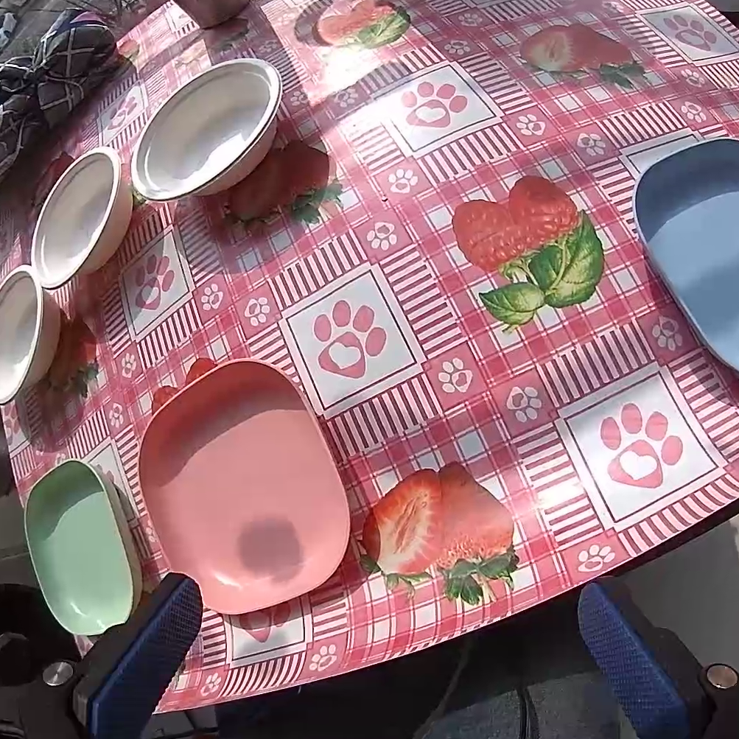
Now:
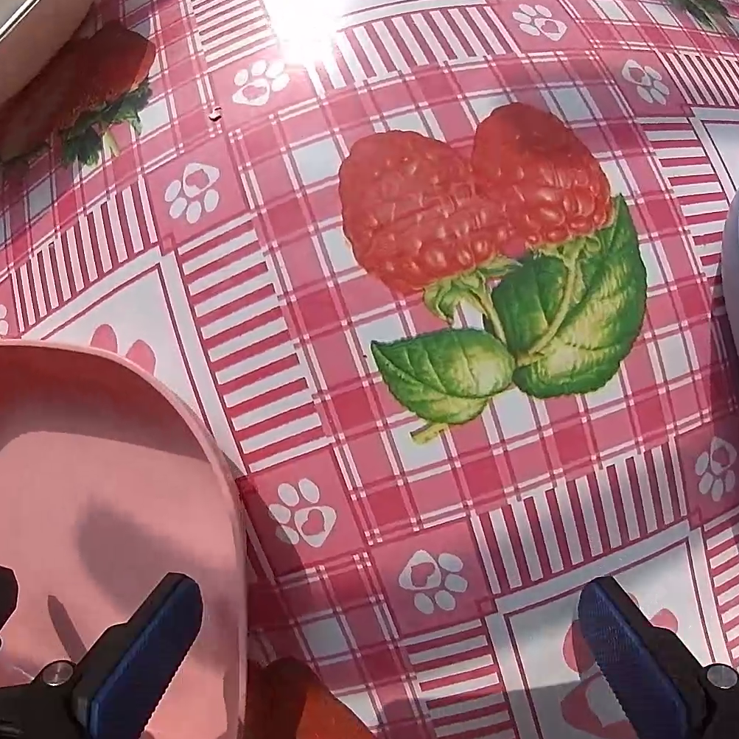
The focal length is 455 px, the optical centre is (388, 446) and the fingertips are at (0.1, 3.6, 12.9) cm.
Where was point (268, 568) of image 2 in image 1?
[439, 408]
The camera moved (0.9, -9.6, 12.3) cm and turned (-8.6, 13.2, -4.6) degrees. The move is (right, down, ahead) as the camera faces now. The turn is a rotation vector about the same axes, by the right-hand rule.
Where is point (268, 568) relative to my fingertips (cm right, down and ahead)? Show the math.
Match in image 1: (439, 408)
Lens distortion: small
Without the rotation = (439, 408) rotated by (8.6, -13.2, 4.6) degrees = (339, 338)
Disparity in y = 338 - 568 = -230 px
Pixels from centre = 338 - 446 = -108 px
Depth = (focal length * move down - pixels from centre * move ahead) / disparity = (455 * (-9.6) - (-108) * 12.3) / (-230) = (-4368 - (-1328.4)) / (-230) = -3039.6 / (-230) = 13.2 cm
Right of the camera ~ -3.7 cm
Down from the camera ~ 3.7 cm
Offset = (right, down, depth) - fingertips = (-3.7, 3.7, 13.2) - (0.1, 3.6, 12.9) = (-3.8, 0.1, 0.3) cm
Between the fingers? maybe
